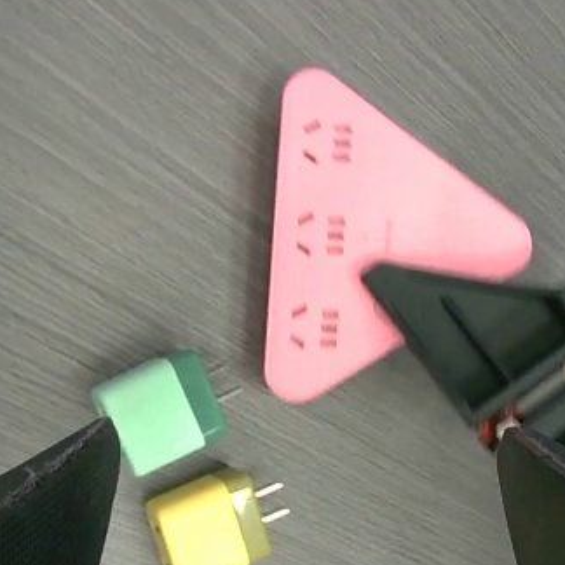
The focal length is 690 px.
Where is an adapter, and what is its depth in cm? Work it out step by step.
Pixel: (161, 405)
Opposite edges: (141, 367), (182, 455)
Apparent size = sqrt((182 - 141)^2 + (455 - 367)^2) = 97 px
Real size: about 4.1 cm
Depth = focal length * real size / apparent size = 690 * 4.1 / 97 = 29.2 cm
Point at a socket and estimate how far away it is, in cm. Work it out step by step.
Pixel: (367, 196)
Opposite edges: (274, 233), (530, 251)
Apparent size = sqrt((530 - 274)^2 + (251 - 233)^2) = 257 px
Real size: about 11.3 cm
Depth = focal length * real size / apparent size = 690 * 11.3 / 257 = 30.3 cm
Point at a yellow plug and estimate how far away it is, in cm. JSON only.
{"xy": [208, 524], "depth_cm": 29.3}
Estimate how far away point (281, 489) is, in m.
0.340
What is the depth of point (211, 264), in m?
0.320
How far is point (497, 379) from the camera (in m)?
0.287
